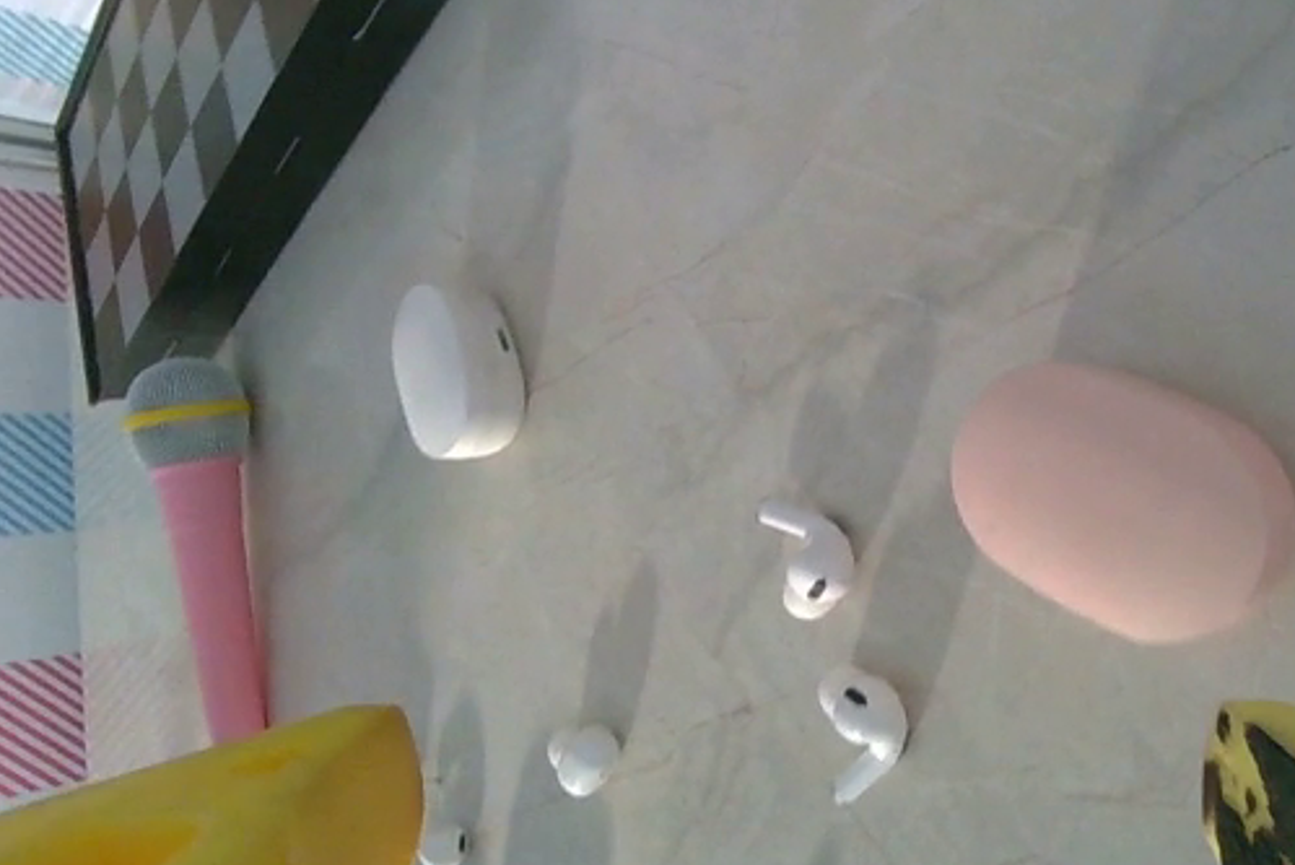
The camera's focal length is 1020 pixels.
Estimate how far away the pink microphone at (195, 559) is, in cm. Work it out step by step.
Actual size ≈ 16.4 cm
Endpoints: (183, 358), (205, 719)
Size in the image = √((205 - 183)² + (719 - 358)²) = 362 px
Distance from the camera = focal length · actual size / size in the image = 1020 · 16.4 / 362 = 46.2 cm
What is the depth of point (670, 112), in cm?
28.8
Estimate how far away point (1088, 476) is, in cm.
17.5
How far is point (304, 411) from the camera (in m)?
0.446
